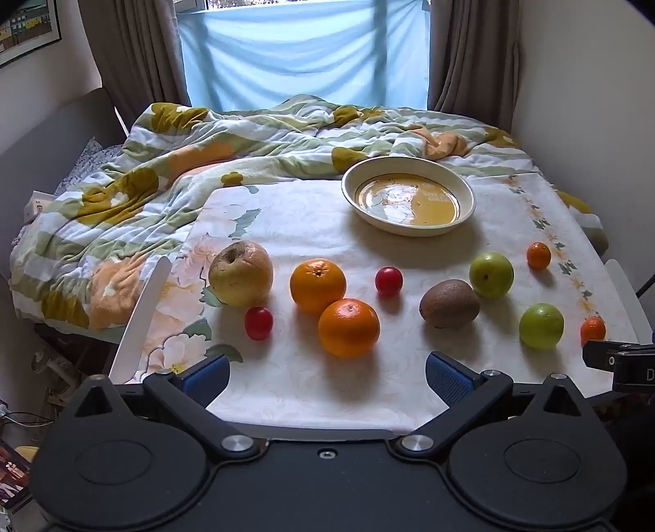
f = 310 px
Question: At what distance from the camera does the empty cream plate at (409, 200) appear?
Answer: The camera is 44.1 centimeters from the empty cream plate at (409, 200).

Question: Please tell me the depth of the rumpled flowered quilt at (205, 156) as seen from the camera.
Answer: Looks like 89.3 centimeters.

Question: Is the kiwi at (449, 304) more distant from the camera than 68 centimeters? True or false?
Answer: False

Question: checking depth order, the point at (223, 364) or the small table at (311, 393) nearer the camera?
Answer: The point at (223, 364), I think.

